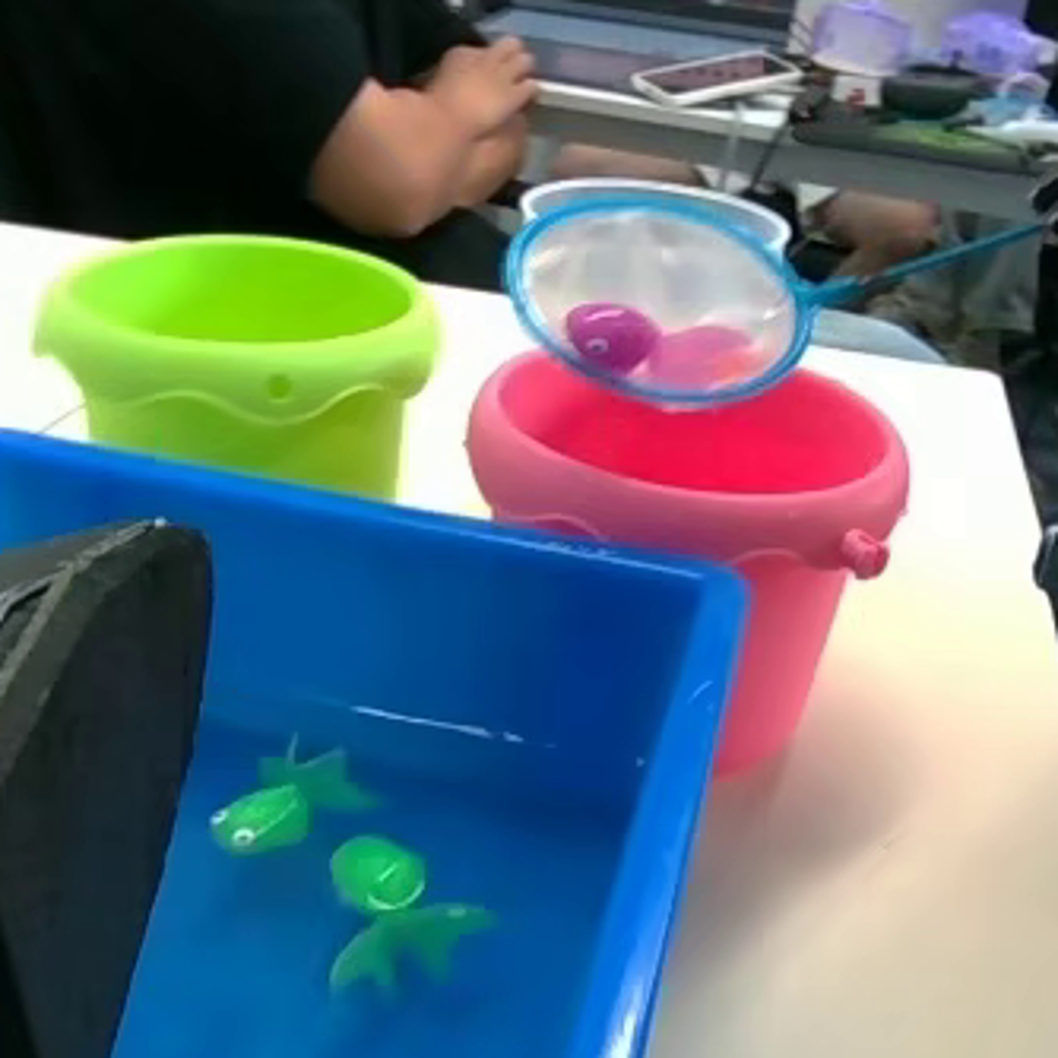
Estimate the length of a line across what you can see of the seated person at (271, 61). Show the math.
Actual size ≈ 42.6 cm
Edge pixels: (13, 29), (529, 94)
Size in the image = sqrt((529 - 13)^2 + (94 - 29)^2) = 520 px
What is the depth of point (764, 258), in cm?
32.1
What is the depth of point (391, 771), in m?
0.30
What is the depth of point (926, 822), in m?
0.34
